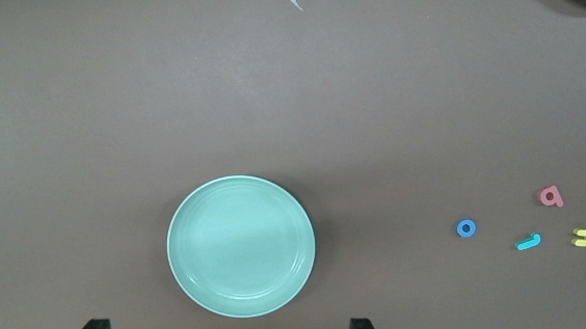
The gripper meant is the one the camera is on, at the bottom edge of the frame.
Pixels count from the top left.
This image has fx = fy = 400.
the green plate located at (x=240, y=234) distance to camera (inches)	21.9
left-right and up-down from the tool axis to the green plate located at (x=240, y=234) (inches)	0.5 left; 2.1 down
